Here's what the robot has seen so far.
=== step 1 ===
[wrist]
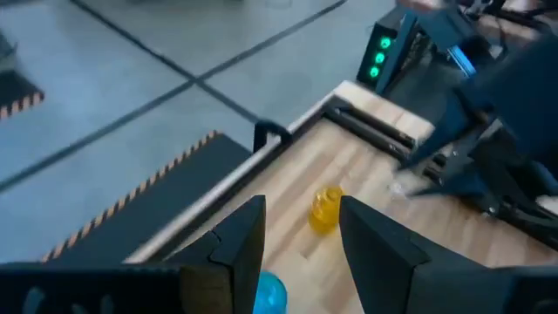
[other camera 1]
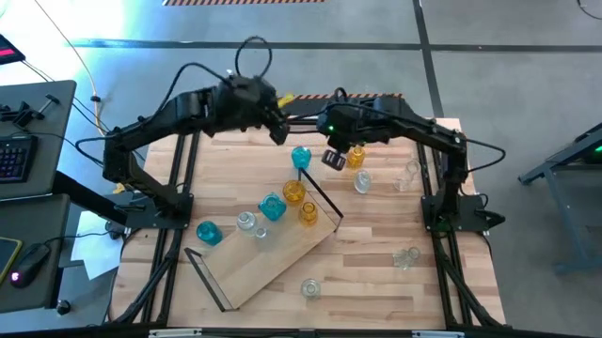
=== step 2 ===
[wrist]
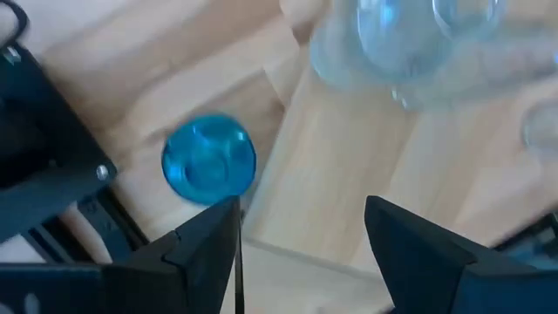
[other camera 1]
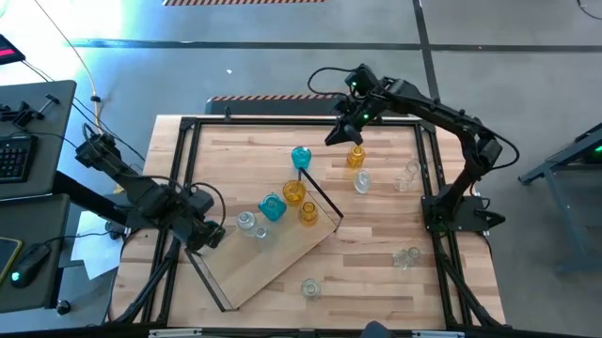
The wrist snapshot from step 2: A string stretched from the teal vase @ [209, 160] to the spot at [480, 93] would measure 0.25 metres.
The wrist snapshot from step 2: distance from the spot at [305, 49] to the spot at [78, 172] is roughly 0.23 metres
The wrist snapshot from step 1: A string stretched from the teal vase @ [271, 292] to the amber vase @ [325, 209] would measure 0.18 metres.
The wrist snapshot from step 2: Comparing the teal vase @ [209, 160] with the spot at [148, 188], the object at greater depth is the spot at [148, 188].
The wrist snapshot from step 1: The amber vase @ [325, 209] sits 0.50 metres from the camera.
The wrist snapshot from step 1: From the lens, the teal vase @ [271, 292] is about 0.37 metres away.
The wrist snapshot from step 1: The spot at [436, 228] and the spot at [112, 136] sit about 1.84 metres from each other.
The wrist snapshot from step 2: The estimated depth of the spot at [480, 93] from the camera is 0.26 metres.
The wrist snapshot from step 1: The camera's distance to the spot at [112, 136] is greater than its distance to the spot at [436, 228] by 1.21 metres.
